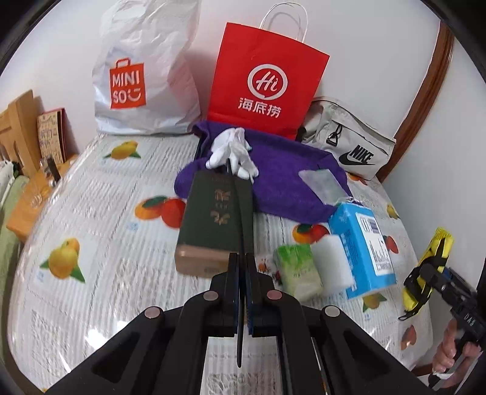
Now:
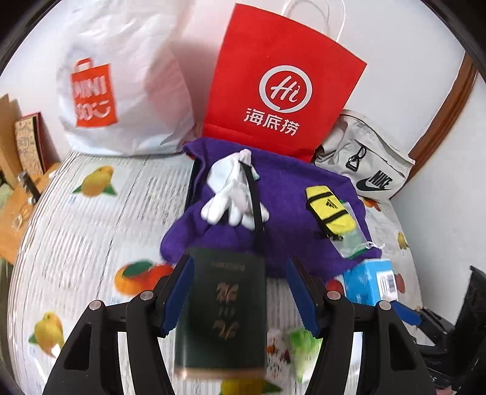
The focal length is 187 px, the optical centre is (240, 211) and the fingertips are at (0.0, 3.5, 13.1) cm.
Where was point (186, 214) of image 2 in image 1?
[195, 161]
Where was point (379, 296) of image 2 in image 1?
[360, 230]
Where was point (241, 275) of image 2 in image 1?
[232, 186]
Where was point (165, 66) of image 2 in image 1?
[180, 66]
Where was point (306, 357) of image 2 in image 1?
[295, 273]
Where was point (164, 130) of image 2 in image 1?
[178, 114]
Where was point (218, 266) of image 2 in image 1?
[216, 180]
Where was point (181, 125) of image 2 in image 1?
[191, 112]
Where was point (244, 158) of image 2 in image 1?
[238, 131]
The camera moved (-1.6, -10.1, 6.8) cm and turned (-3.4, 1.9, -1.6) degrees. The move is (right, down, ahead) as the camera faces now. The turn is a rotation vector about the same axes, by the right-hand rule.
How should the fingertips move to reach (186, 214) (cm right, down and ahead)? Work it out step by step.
Same point in image 1: (195, 161)
Lens distortion: small
Without the rotation = (195, 161) rotated by (3.4, -1.9, 1.6) degrees = (189, 147)
Shift in y = 147 - 214 = -67 px
Pixels from centre = 147 - 211 = -64 px
Depth = (focal length · move down - pixels from centre · move ahead) / shift = (187 · (-10.1) - (-64) · 6.8) / (-67) = (-1888.7 - (-435.2)) / (-67) = -1453.5 / (-67) = 21.7 cm
Right of the camera = (x - centre x) · depth / focal length = (186 - 240) · 21.7 / 187 = -6.3 cm
Down from the camera = (y - centre y) · depth / focal length = (214 - 211) · 21.7 / 187 = 0.3 cm
Offset = (right, down, depth) - fingertips = (-6.3, 0.3, 21.7) - (0.0, 3.5, 13.1) = (-6.3, -3.2, 8.6) cm
Between the fingers? no
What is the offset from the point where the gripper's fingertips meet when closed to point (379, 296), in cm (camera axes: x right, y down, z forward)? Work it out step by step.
Same point in image 1: (360, 230)
Lens distortion: too large to triangulate
Depth by eye ≈ 19.3 cm
Right of the camera ≈ 20.0 cm
Down from the camera ≈ 12.3 cm
Offset = (right, down, depth) - fingertips = (20.0, 12.3, 19.3) - (0.0, 3.5, 13.1) = (20.0, 8.8, 6.2) cm
Between the fingers? no
